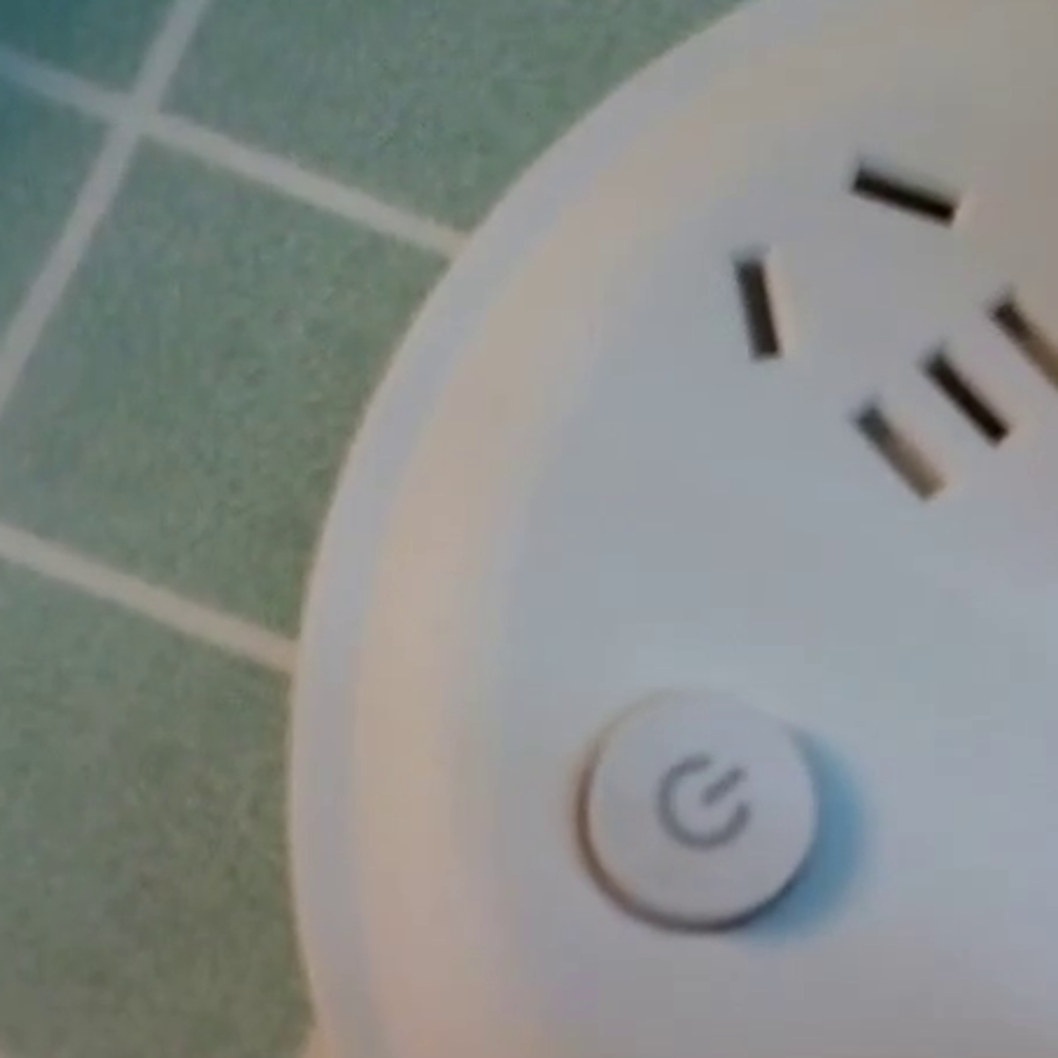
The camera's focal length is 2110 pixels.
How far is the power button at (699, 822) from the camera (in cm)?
13.5
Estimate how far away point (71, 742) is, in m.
0.17
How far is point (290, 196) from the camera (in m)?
0.18
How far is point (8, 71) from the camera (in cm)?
17.9
